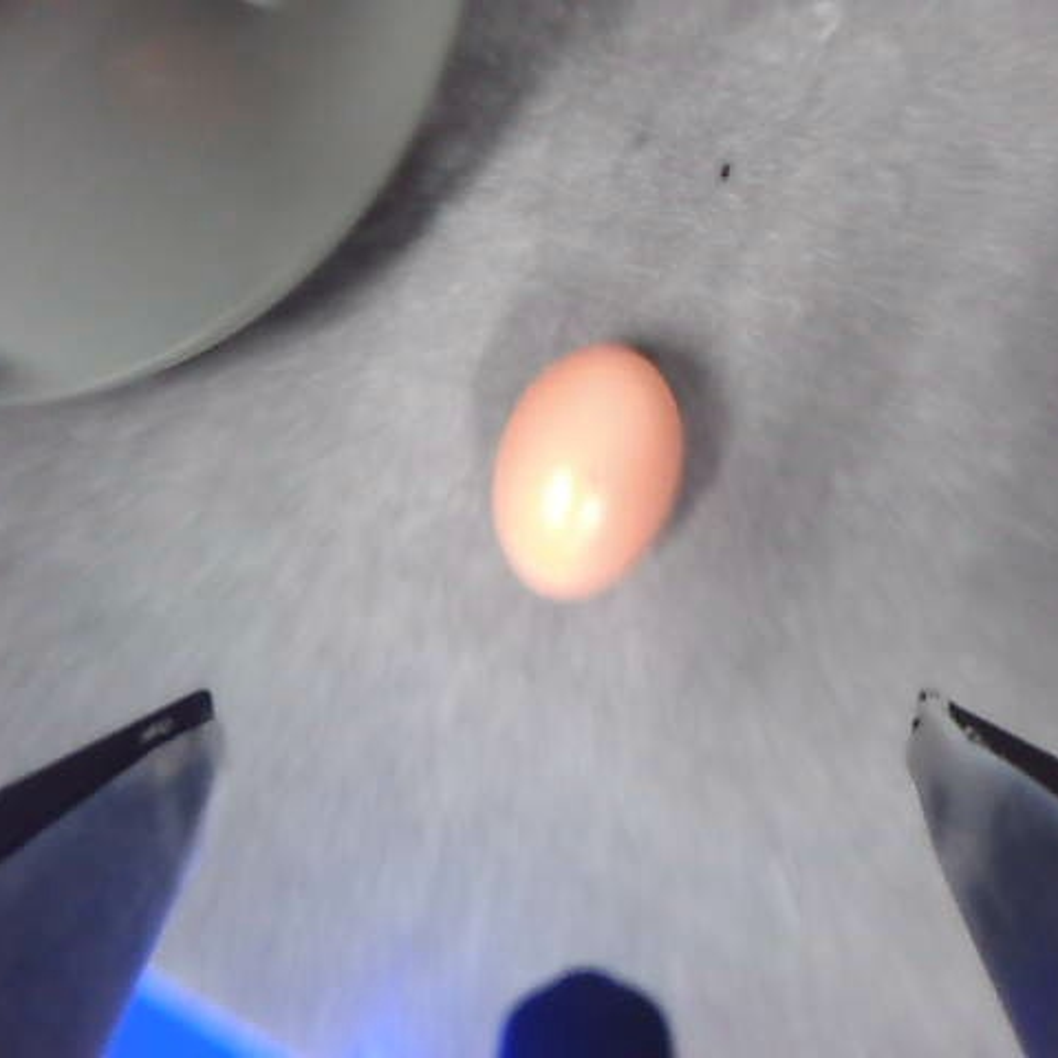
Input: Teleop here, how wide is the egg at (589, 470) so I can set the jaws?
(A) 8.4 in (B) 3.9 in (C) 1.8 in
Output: (C) 1.8 in
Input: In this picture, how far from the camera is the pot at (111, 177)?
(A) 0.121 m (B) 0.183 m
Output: (B) 0.183 m
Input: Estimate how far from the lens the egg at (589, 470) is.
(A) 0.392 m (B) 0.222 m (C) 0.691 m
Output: (B) 0.222 m
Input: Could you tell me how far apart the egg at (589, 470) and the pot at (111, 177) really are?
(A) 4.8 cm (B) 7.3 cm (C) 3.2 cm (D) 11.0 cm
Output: (D) 11.0 cm
